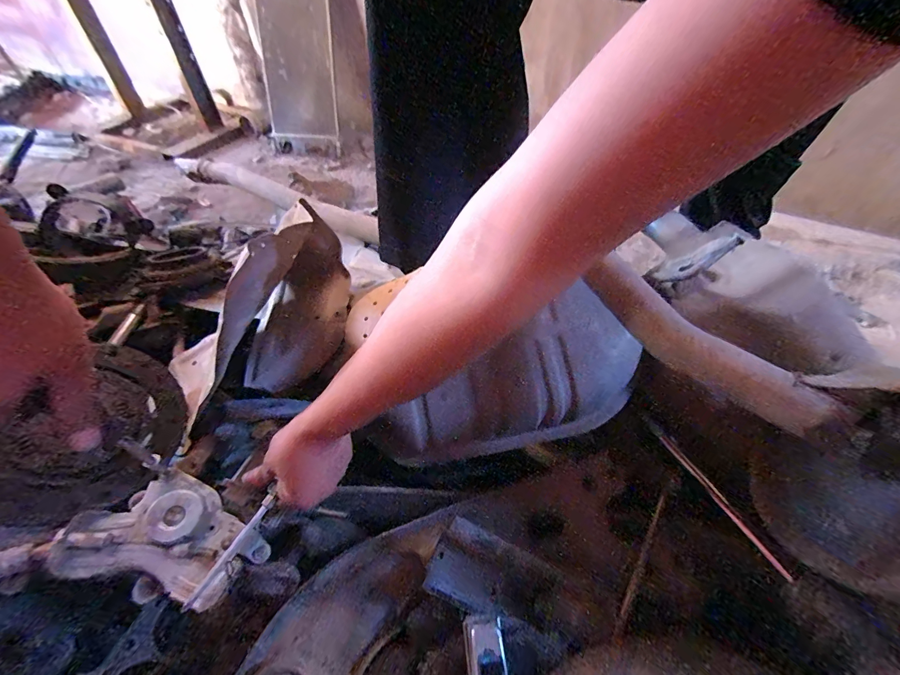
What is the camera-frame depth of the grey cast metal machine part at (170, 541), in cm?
35.9
